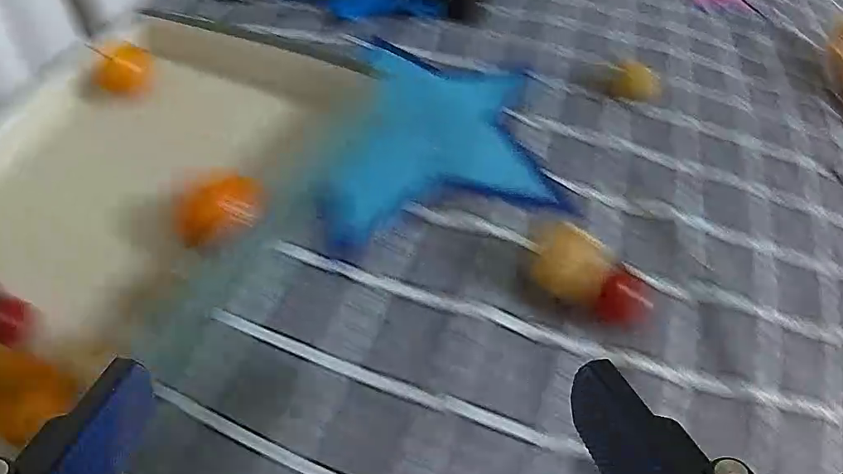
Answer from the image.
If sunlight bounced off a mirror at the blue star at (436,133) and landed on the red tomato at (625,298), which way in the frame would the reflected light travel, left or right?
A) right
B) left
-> A
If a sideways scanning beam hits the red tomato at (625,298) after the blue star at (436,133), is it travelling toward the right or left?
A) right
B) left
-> A
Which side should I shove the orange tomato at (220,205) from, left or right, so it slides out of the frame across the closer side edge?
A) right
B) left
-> A
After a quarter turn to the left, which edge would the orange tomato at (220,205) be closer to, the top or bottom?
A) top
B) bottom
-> B
